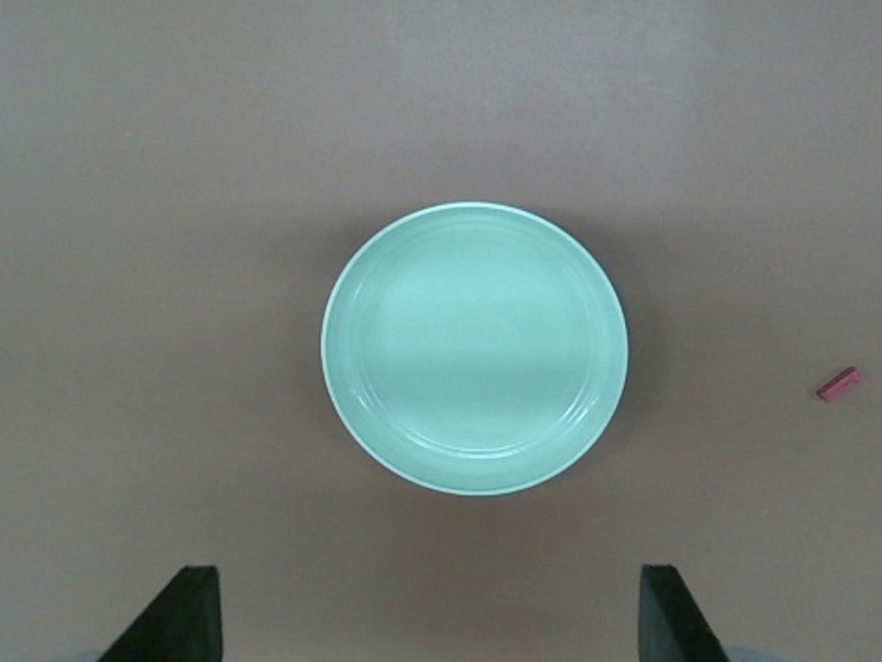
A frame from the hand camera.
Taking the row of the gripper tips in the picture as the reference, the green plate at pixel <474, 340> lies above it.
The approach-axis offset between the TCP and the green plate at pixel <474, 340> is 31.5 centimeters.
